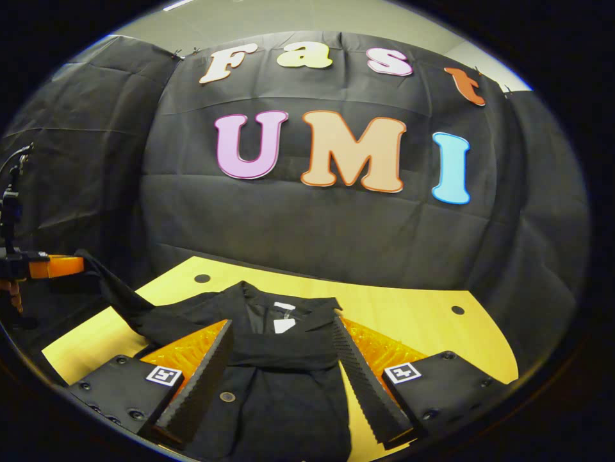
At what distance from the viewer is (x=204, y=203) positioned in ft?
2.58

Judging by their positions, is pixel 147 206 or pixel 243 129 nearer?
pixel 243 129

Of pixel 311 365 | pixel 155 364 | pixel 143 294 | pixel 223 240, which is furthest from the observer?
pixel 223 240

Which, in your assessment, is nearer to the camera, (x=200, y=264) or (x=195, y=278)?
(x=195, y=278)

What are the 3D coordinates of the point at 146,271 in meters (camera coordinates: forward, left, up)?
(0.888, 0.876, -0.229)

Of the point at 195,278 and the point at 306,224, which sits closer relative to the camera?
the point at 195,278

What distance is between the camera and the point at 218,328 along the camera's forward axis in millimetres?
115

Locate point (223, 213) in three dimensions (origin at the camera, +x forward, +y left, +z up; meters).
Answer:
(0.786, 0.328, 0.086)

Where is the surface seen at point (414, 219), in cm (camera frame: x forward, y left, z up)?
(67.8, -38.0, 5.3)

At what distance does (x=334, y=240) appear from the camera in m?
0.74

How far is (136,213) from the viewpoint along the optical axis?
0.80 metres

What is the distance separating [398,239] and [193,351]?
2.398 ft

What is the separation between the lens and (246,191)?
75.4 centimetres

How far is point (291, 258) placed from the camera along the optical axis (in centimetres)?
77.9

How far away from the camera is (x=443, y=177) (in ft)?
2.05

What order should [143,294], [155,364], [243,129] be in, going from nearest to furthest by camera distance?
[155,364] < [143,294] < [243,129]

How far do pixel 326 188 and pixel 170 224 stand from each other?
71.4cm

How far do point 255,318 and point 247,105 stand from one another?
84.6 centimetres

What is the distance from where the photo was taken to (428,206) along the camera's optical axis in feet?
2.16

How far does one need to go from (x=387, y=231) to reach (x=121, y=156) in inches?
46.66

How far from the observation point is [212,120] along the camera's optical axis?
2.319 ft

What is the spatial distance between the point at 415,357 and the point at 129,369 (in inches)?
5.47

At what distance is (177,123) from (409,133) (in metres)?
0.96
